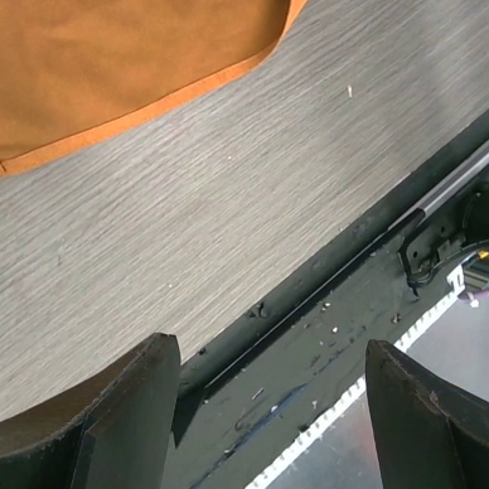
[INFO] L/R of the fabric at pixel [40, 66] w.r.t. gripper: left
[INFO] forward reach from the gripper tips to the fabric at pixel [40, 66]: 16 cm
